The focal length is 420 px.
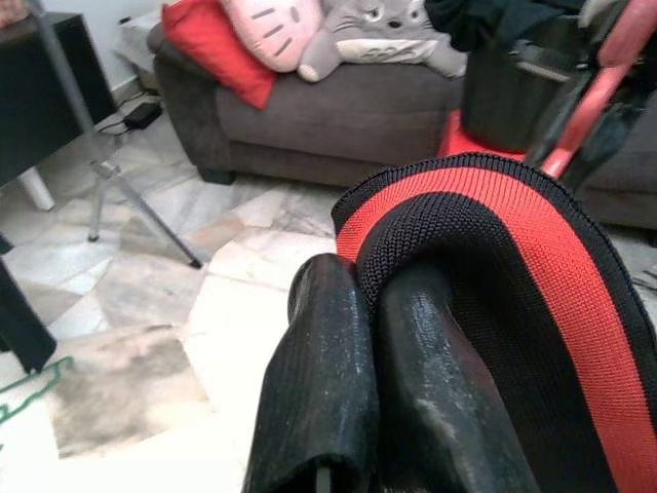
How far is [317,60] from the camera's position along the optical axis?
123.0 centimetres

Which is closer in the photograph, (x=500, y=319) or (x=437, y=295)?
(x=437, y=295)

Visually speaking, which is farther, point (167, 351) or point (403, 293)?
point (167, 351)

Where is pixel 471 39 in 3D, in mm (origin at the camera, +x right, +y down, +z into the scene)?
(249, -369, 734)

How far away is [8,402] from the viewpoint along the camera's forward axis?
951mm

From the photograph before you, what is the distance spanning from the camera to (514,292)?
3.46 inches

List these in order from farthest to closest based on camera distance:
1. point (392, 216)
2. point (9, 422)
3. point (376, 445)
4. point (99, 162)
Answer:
point (99, 162)
point (9, 422)
point (392, 216)
point (376, 445)

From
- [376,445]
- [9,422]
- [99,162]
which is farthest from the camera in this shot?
[99,162]

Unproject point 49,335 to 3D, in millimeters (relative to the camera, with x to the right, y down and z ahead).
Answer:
(-677, 213, 990)

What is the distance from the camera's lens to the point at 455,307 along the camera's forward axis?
9.3cm

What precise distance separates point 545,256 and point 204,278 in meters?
1.211

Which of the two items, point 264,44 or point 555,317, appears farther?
point 264,44

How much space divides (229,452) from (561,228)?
926mm

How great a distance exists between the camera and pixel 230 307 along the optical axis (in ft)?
3.735

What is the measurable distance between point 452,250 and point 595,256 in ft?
0.103

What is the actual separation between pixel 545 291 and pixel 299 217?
4.437 feet

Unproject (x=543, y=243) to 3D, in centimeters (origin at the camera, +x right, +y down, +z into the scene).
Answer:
(4.4, -0.1, 8.6)

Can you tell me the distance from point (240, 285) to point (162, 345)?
264 mm

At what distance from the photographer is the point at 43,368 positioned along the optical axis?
101.1cm

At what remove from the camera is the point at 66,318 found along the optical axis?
1121mm

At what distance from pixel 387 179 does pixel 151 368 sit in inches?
41.59

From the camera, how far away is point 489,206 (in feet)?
0.289

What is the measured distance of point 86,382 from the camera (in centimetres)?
98.1
